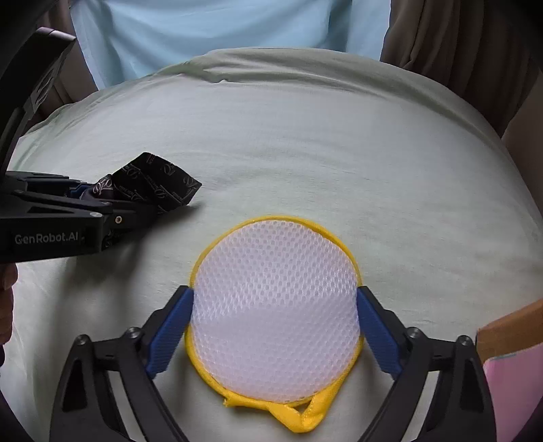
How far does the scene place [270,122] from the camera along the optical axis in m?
0.204

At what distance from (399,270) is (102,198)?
20.9cm

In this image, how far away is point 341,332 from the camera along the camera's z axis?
92mm

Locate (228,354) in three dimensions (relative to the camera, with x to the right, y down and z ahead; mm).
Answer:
(-21, 59, 88)

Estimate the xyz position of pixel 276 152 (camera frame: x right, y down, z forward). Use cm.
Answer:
(0.4, -7.0, 17.6)

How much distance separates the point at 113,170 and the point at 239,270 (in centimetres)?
19.0

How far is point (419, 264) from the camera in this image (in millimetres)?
121

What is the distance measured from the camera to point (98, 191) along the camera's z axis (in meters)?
0.105

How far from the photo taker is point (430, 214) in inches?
5.62

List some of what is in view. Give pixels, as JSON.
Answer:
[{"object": "light blue cloth", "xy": [220, 30]}]

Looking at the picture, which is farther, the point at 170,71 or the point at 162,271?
the point at 170,71

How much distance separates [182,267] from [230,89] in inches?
10.87

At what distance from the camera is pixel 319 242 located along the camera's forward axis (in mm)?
116

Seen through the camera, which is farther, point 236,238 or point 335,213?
point 335,213

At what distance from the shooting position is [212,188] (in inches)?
6.08

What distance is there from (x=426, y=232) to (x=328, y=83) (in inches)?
10.89

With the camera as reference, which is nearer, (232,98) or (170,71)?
(232,98)

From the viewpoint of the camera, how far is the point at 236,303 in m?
0.100
